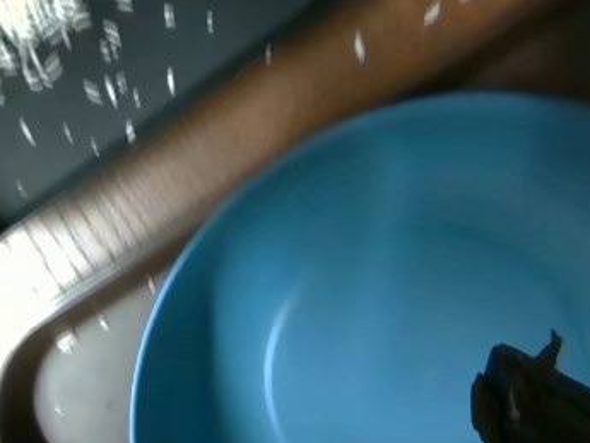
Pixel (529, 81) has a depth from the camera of 21.3 cm.
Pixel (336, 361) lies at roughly 22.0 cm from the camera.
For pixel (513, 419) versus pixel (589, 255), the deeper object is pixel (589, 255).
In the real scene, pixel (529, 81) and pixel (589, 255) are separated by 6.7 cm, point to point.
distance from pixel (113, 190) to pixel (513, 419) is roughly 15.5 cm
